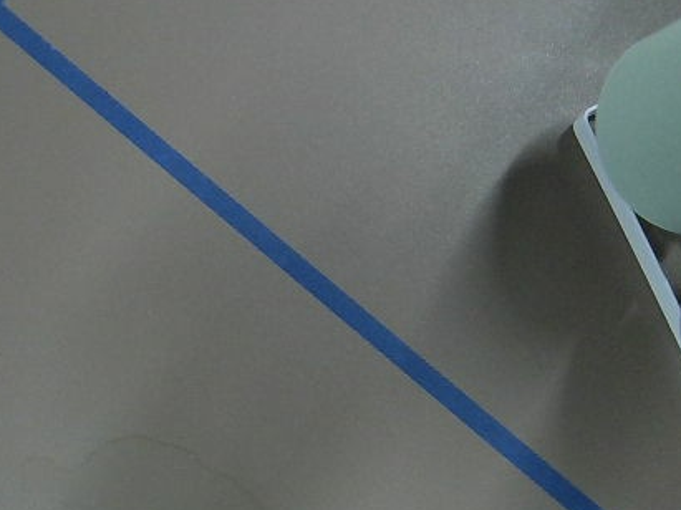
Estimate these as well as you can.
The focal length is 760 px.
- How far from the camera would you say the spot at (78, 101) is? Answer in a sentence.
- From where the picture was taken, the spot at (78, 101) is about 34.3 cm away.
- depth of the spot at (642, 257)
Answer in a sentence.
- Seen from the camera, the spot at (642, 257) lies at a depth of 33.9 cm.
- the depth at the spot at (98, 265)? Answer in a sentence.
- In this image, the depth of the spot at (98, 265) is roughly 33.4 cm.
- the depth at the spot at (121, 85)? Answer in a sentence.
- The spot at (121, 85) lies at roughly 34.5 cm from the camera.
